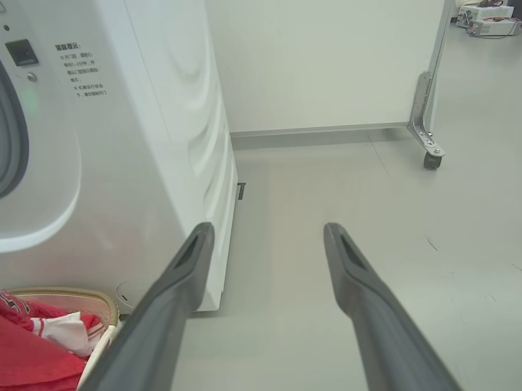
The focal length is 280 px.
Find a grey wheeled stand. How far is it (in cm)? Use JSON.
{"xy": [416, 124], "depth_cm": 88.3}
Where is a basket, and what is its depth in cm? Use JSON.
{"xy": [89, 302], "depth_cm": 42.1}
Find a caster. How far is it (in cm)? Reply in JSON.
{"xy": [432, 162], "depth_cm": 79.4}
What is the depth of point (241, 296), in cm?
55.1
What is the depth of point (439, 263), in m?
0.566
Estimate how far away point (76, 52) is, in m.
0.227
